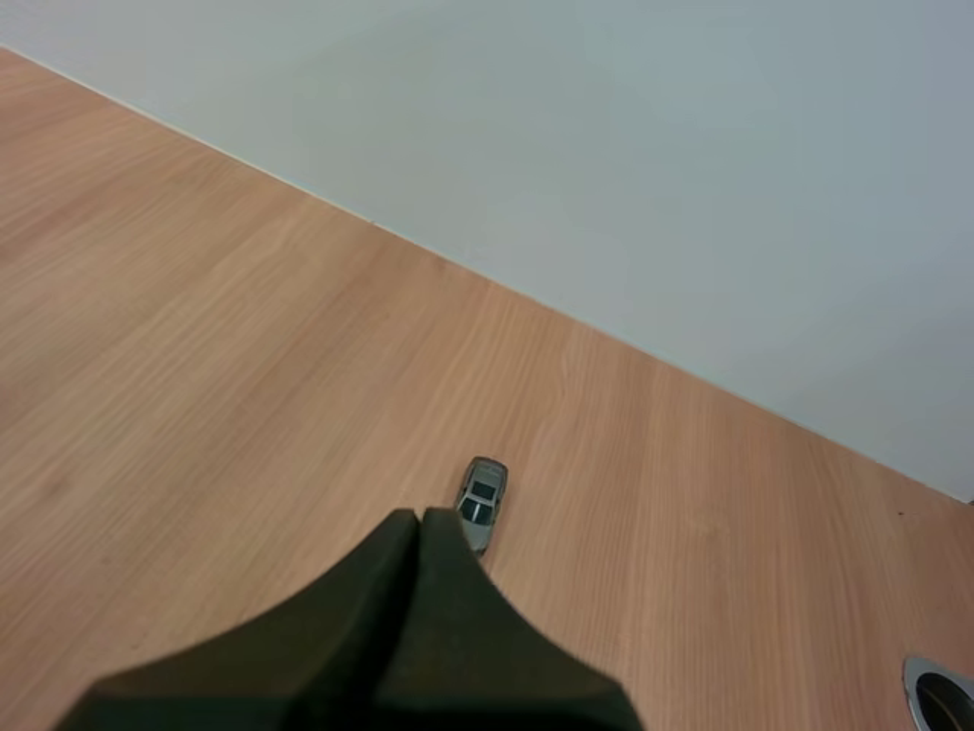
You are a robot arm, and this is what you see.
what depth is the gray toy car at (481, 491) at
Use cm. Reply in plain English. The z-distance from the camera to the gray toy car at (481, 491) is 35.2 cm.
